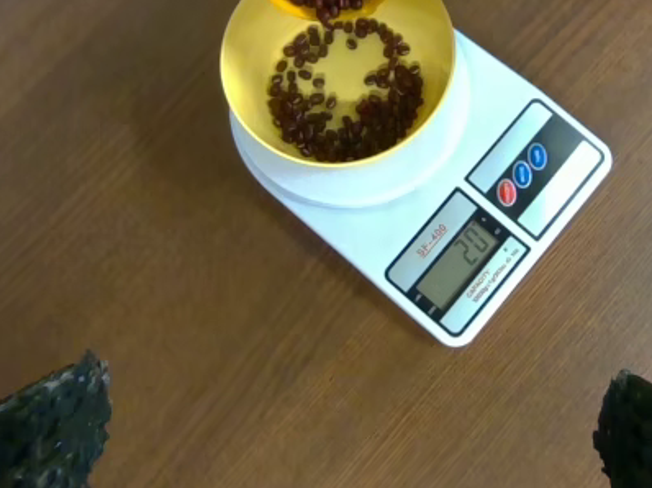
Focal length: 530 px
- alignment offset from the gripper's centerline to the bowl seen at (261, 30): Left: 6cm; up: 3cm.
- the bowl seen at (261, 30) ahead of fingertips along the gripper's pointing direction: 24cm.
- lateral move to align with the scale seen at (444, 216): Right: 5cm.
